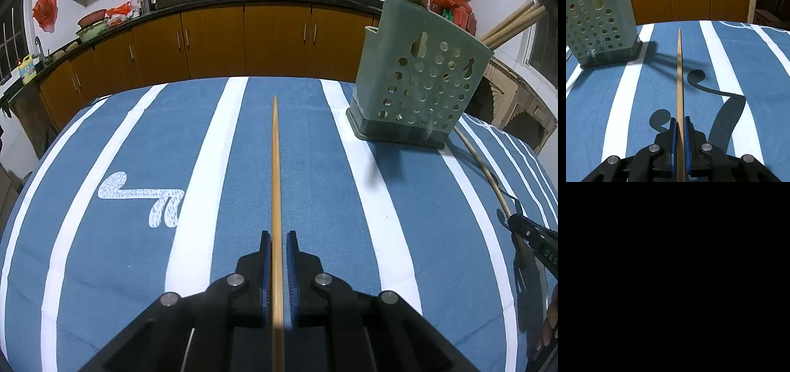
Seen from the camera, pixel (767, 12) lies at a depth of 84 centimeters.
Pixel (574, 135) appears at a camera distance of 13 centimeters.
The estimated depth of pixel (641, 123) from the camera is 14 centimeters.
